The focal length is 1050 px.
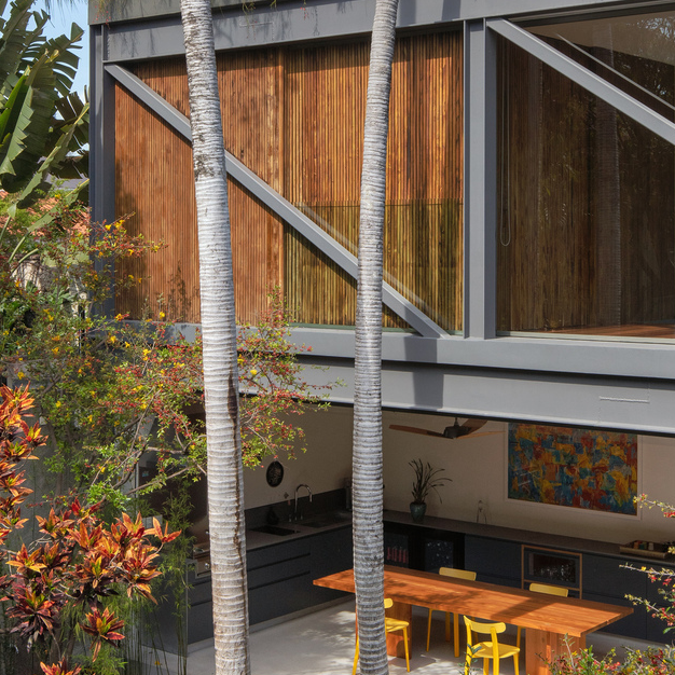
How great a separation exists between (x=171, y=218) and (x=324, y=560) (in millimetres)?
5065

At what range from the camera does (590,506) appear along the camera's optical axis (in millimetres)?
13088

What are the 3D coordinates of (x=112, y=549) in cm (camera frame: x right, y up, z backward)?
(-156, -148, -752)

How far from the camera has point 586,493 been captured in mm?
13151

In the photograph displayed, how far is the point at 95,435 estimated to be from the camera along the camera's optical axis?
10796mm

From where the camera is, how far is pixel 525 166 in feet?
29.2

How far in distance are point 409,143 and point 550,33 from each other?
1585mm

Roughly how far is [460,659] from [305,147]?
589 cm

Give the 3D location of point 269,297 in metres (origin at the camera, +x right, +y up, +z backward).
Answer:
(-0.66, 0.40, -10.36)

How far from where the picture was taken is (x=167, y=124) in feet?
36.8

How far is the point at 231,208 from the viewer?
1067 centimetres

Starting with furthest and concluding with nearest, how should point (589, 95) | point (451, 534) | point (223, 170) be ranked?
point (451, 534), point (589, 95), point (223, 170)

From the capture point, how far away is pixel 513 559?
520 inches

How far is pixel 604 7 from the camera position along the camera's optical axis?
812 centimetres

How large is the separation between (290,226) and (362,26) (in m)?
2.01

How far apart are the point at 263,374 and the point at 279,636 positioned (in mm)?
4176

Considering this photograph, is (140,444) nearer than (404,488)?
Yes

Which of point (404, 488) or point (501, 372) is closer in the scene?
point (501, 372)

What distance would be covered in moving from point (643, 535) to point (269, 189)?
6.25 m

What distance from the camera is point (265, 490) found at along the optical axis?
46.3 feet

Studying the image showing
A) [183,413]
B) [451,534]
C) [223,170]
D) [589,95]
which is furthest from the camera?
[451,534]

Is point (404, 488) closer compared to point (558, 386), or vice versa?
point (558, 386)

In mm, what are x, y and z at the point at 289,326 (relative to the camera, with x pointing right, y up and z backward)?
(-461, 111, -10288)
